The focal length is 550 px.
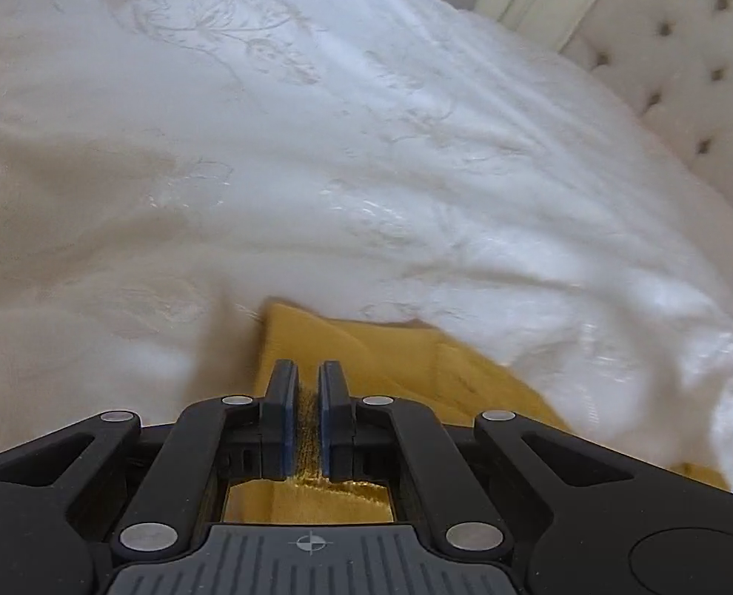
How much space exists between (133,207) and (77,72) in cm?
10.6

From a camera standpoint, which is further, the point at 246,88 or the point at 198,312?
the point at 246,88

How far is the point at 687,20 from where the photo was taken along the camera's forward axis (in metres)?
1.011

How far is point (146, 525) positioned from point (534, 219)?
0.431 meters

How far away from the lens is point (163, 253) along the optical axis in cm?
21.4

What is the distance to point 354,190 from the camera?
1.028ft

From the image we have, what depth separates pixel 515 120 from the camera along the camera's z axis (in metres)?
0.622

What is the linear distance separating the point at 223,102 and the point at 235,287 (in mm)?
141

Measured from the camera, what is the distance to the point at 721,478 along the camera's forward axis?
0.361 metres

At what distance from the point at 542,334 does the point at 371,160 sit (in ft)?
0.521

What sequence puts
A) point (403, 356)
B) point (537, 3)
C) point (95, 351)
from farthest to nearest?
point (537, 3) > point (403, 356) > point (95, 351)

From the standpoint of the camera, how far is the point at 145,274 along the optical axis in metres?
0.204

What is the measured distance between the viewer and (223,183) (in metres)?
0.257

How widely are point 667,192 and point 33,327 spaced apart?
2.929ft

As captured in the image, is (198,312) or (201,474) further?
(198,312)

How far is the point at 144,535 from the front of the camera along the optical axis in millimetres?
61

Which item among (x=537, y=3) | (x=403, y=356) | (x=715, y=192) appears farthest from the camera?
(x=537, y=3)

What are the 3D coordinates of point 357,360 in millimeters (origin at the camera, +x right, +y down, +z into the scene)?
(-4, 27, 234)

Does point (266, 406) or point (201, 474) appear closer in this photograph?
point (201, 474)

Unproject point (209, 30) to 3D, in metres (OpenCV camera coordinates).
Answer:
(-0.113, -0.196, 0.360)

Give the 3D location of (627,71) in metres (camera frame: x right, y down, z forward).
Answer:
(0.640, -0.521, 1.136)

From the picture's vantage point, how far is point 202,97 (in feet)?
0.979

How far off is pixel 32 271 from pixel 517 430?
17.1 cm
